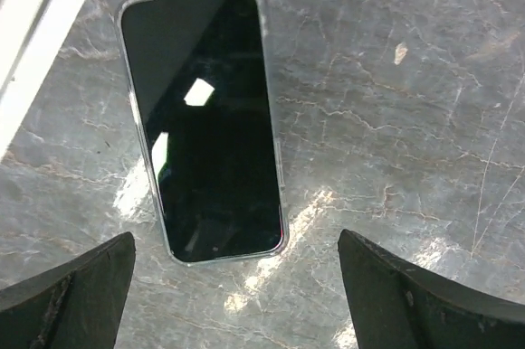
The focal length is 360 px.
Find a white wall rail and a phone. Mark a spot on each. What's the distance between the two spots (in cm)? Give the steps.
White wall rail: at (0, 94), depth: about 19.6 cm
Phone: at (202, 122), depth: about 19.2 cm
Gap in the image plane: about 11.5 cm
Depth gap = 19.6 - 19.2 = 0.4 cm
Distance = sqrt(gap in the image plane^2 + depth gap^2) = sqrt(11.5^2 + 0.4^2) = 11.5 cm
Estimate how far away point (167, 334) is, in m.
0.250
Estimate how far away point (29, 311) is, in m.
0.075
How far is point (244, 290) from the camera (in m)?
0.238
